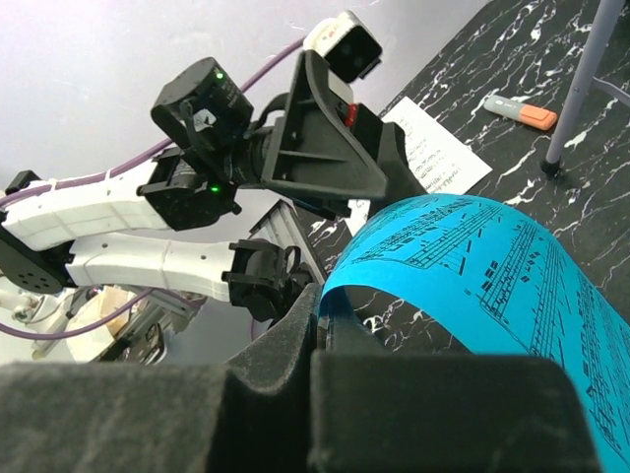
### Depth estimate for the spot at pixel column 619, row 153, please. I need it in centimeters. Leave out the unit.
41.8

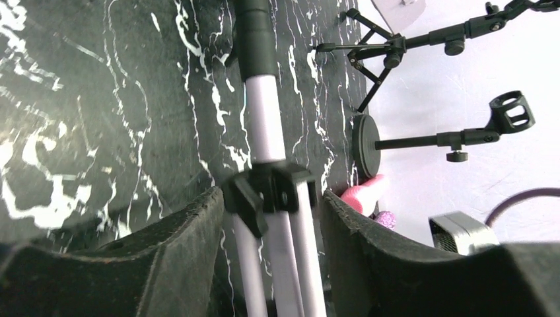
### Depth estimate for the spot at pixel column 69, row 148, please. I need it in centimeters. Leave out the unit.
12.9

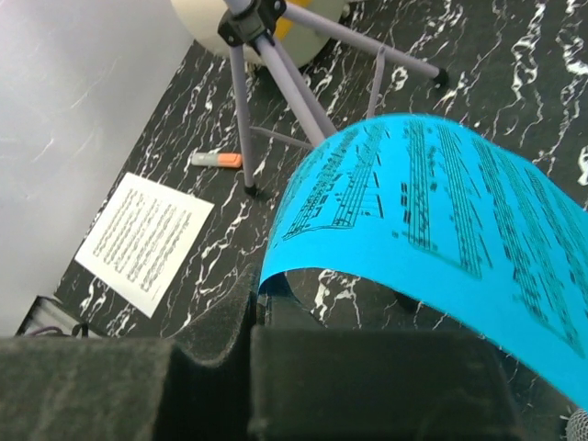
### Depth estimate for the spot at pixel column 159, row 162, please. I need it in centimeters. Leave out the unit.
79.9

